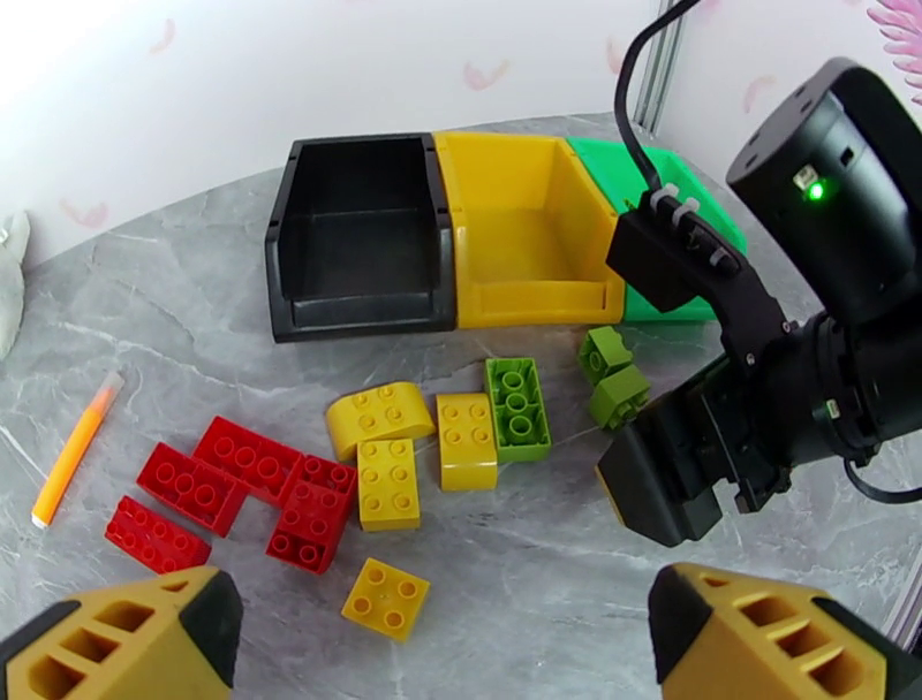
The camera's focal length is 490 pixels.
Query: Would the tool's pointing direction hit within 2 inches of the black bin located at (360, 249)?
Result: Nope
Query: can u tell if the long green lego located at (513, 387) is left or right of gripper
Result: Right
Query: To center the yellow lego located at (385, 599) on the gripper's axis, what sideways and vertical motion is required? A rough figure will do. Say it as you would aloud.
Result: Left: one inch, then down: four inches
Query: If the jaws kept going straight ahead, would they pass within 2 inches of the yellow brick located at (466, 421)?
Result: Nope
